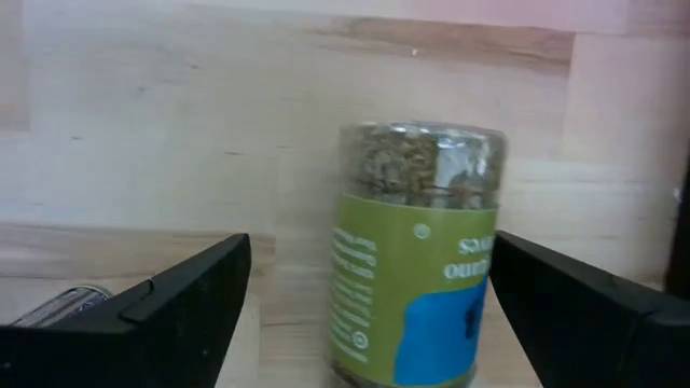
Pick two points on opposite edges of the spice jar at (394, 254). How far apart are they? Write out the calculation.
Physical span ≈ 4.2 cm
Edge pixels: (333, 250), (491, 262)
Span in the image = sqrt((491 - 333)^2 + (262 - 250)^2) = 158 px
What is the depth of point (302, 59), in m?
0.115
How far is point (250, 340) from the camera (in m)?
0.126
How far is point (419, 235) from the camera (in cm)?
8.3
